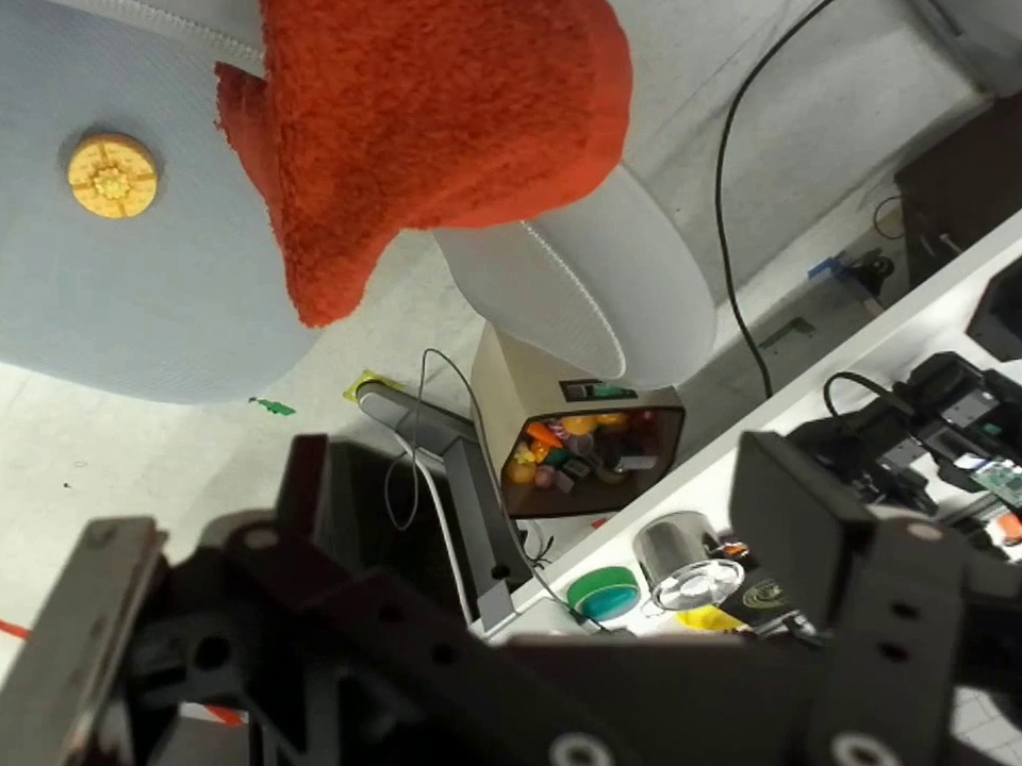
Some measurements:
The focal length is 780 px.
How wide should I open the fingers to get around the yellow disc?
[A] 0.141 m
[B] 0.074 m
[B] 0.074 m
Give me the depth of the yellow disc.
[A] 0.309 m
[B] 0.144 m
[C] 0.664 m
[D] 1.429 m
[C] 0.664 m
